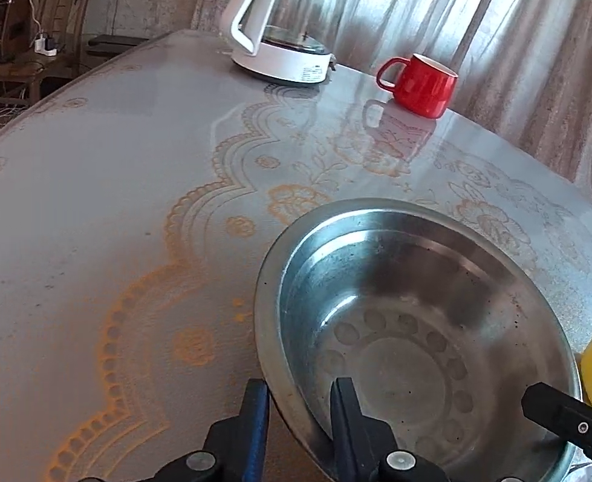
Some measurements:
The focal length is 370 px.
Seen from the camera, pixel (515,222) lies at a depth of 38.9 cm.
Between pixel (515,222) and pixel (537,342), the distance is 25.6 cm.
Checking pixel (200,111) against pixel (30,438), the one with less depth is pixel (30,438).
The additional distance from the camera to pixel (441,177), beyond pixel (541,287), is 8.8 cm.
